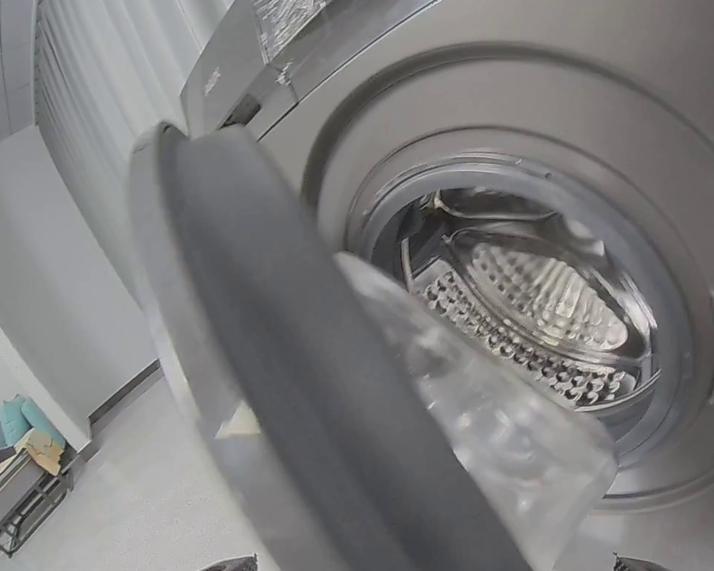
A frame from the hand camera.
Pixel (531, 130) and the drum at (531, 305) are 0.445 m apart.
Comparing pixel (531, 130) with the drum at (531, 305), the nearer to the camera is pixel (531, 130).
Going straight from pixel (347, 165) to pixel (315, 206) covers 0.066 m.
